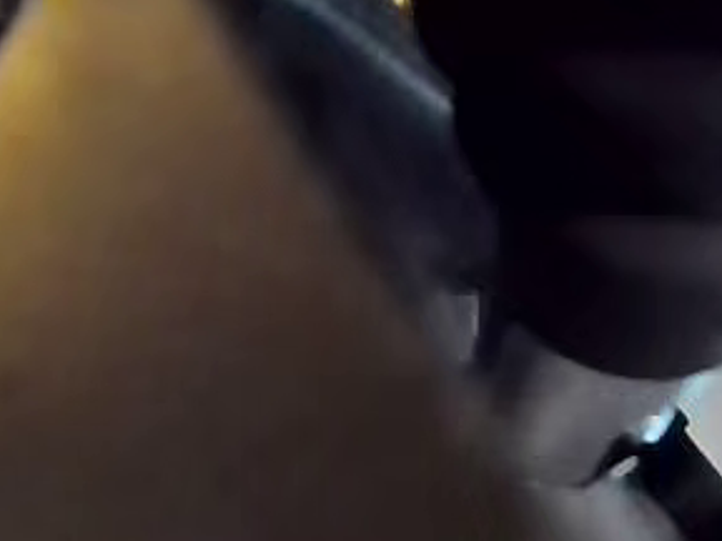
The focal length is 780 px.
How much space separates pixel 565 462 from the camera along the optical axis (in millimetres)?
73

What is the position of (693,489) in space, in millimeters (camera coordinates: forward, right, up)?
(96, 38, -26)

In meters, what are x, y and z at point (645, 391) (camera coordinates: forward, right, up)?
(0.068, 0.023, -0.010)

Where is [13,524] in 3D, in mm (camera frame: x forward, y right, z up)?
(46, -22, -16)

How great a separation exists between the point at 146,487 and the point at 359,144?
0.030m

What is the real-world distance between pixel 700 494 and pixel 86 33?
0.272ft

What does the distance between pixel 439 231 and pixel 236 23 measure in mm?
24

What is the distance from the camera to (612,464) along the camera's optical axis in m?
0.076

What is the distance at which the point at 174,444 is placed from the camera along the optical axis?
4.4 centimetres

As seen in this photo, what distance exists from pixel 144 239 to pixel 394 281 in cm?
1.6

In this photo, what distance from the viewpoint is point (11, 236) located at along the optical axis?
58mm

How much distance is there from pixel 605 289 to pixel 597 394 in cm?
1.1

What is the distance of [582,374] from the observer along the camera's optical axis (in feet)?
0.217

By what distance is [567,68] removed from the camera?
5.0 centimetres

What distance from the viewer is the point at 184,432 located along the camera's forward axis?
44 millimetres

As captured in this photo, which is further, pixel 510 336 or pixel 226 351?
pixel 510 336

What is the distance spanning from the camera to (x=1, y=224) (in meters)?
0.059

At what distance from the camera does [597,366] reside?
2.61 inches

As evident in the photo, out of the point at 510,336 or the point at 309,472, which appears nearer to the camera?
the point at 309,472

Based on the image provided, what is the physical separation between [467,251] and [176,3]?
3.1 centimetres
